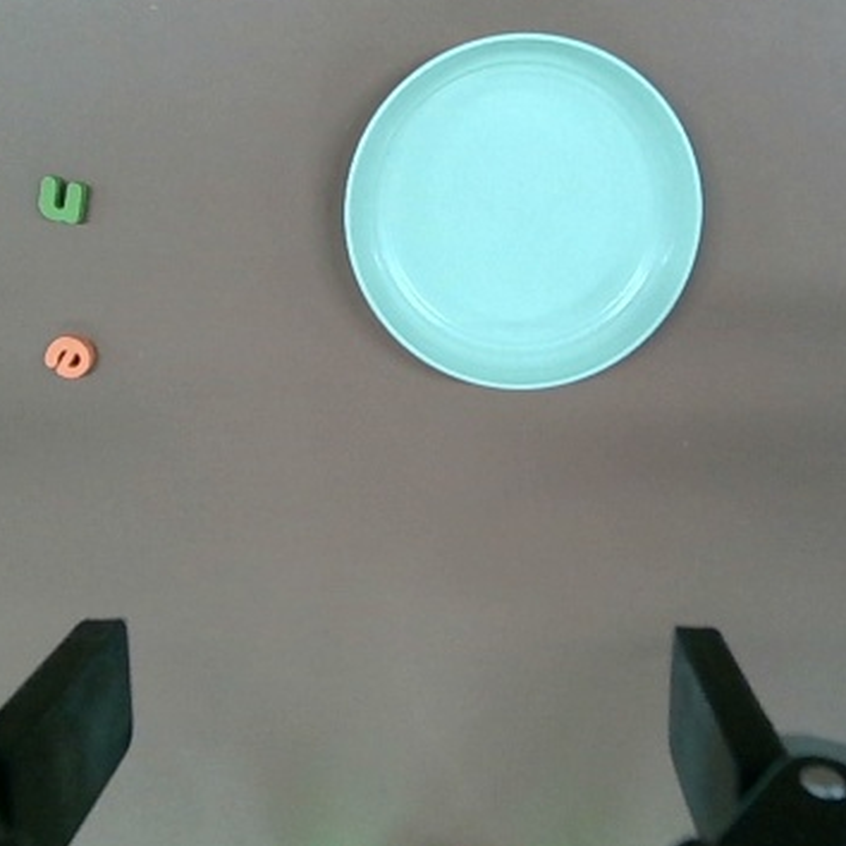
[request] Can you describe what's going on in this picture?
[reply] A round, pale turquoise plate sits on a plain grey-brown surface, with a small green letter and a small orange letter off to its left. Two dark gripper fingers reach in from the bottom corners, spread wide apart with nothing held between them.
[request] For a student exercise: find the displacement, in the gripper frame, from the fingertips to the pale green plate at (524, 209). Give it in millimeters.
[reply] right: 46, up: 75, forward: 381
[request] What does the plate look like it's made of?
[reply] Possibly plastic or glazed ceramic
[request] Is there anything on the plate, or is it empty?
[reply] The plate is empty.
